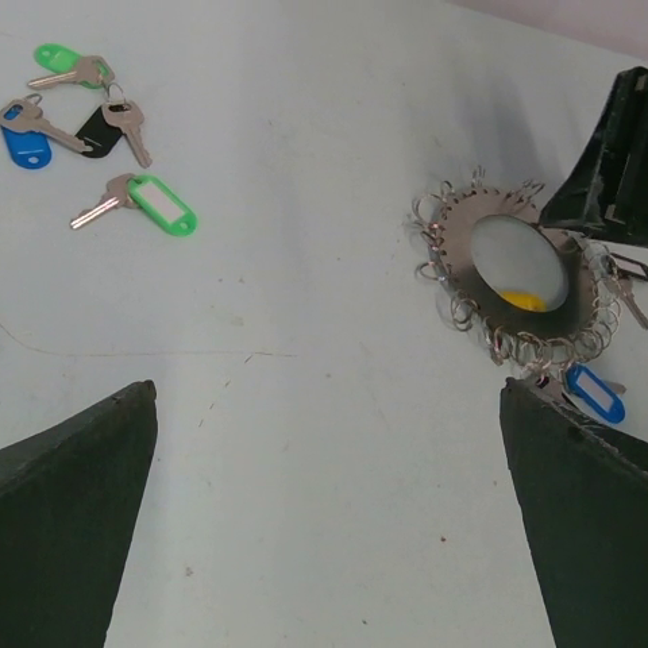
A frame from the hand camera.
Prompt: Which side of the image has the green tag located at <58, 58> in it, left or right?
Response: left

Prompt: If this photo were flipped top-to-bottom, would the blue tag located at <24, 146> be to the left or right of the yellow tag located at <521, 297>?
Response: left

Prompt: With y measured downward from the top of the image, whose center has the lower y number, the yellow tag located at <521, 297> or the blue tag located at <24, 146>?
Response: the blue tag

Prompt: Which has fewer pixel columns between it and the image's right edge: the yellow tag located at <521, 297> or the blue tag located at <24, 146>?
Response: the yellow tag

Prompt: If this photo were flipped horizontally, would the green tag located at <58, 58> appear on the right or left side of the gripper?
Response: right

